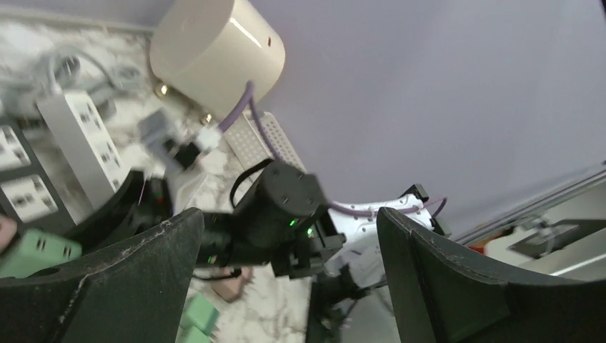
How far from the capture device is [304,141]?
97.3cm

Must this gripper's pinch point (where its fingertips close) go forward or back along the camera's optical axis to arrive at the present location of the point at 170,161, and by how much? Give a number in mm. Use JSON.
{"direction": "forward", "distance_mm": 79}

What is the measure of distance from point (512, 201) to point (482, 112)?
0.271 m

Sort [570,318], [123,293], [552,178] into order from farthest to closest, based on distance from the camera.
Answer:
[552,178]
[123,293]
[570,318]

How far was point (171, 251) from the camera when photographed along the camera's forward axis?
11.1cm

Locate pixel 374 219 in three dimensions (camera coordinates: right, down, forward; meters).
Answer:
(0.089, 0.058, 0.402)

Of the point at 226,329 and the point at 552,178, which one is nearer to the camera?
the point at 226,329

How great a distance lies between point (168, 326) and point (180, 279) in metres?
0.017

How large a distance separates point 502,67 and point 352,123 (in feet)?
1.336

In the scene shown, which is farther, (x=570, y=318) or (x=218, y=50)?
(x=218, y=50)

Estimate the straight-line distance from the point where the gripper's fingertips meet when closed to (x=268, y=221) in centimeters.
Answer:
11.7

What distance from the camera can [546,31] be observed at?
719 millimetres

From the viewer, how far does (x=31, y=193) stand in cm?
28.4

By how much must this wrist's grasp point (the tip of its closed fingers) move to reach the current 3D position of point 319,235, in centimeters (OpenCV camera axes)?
(2.2, 4.9, 19.9)

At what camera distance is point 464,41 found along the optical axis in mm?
783

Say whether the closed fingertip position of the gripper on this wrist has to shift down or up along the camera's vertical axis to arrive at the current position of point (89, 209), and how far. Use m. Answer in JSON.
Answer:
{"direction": "down", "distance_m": 0.023}

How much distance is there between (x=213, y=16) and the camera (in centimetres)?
56.3

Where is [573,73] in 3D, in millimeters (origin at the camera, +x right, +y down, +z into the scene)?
(638, -241, 730)

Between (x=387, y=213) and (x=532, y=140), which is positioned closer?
(x=387, y=213)

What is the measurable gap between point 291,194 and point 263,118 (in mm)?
698

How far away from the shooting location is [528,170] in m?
0.829

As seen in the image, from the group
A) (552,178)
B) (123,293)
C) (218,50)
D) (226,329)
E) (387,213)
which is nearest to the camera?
(123,293)

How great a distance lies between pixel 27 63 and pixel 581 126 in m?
1.119

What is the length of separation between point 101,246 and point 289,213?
0.165 metres

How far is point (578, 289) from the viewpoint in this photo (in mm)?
45

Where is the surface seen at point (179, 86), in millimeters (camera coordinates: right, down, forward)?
(-254, -178, 615)

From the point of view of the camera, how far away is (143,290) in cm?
9.1
